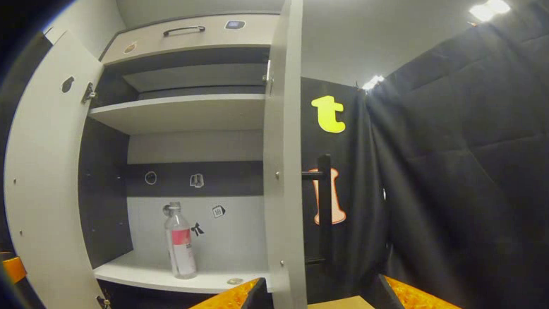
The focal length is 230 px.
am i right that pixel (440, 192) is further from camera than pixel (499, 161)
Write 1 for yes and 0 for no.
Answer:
1
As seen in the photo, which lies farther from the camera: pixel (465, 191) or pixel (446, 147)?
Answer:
pixel (446, 147)
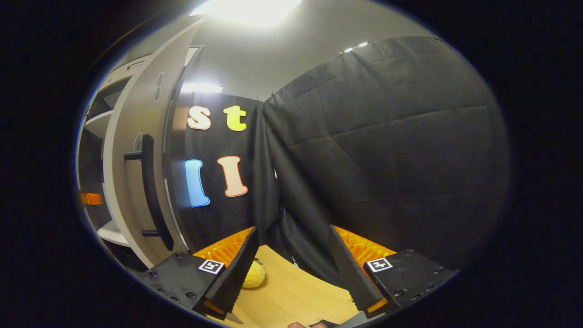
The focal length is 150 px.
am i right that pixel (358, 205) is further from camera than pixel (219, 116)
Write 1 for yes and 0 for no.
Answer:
0
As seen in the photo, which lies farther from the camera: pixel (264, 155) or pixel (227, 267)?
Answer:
pixel (264, 155)
